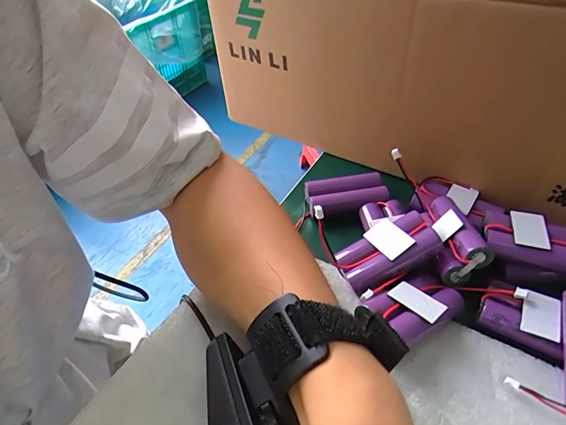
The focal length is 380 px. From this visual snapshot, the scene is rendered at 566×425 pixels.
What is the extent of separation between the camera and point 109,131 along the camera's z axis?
8.25 inches

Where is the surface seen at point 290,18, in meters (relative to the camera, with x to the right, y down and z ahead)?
(0.006, -0.160, 0.315)

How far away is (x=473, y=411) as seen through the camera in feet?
0.67

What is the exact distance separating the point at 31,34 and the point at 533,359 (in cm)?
32.3

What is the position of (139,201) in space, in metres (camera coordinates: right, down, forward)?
(-0.101, -0.008, 0.267)

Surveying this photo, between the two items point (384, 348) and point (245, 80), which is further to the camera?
point (245, 80)

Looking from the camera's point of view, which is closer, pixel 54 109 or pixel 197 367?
pixel 54 109

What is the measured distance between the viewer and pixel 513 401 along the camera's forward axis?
208 mm

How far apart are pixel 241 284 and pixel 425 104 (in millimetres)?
342

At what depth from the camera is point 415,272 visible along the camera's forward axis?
0.25 m

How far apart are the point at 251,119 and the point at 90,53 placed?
0.729 feet

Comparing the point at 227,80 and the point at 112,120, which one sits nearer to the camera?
the point at 112,120

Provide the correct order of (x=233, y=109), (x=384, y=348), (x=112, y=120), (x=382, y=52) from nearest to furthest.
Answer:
1. (x=384, y=348)
2. (x=112, y=120)
3. (x=382, y=52)
4. (x=233, y=109)

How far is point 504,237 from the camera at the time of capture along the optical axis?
257 millimetres

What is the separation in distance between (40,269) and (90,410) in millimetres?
93

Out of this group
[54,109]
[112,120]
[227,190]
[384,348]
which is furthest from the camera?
[227,190]

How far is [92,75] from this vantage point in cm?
20.3

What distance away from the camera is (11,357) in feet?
0.73

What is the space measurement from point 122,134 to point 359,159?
0.22m

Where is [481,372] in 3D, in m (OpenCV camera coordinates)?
(0.115, 0.092, 0.220)

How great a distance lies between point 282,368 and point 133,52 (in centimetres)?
20.6

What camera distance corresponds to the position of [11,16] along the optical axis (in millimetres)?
174

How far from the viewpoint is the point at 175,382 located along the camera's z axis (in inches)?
8.74
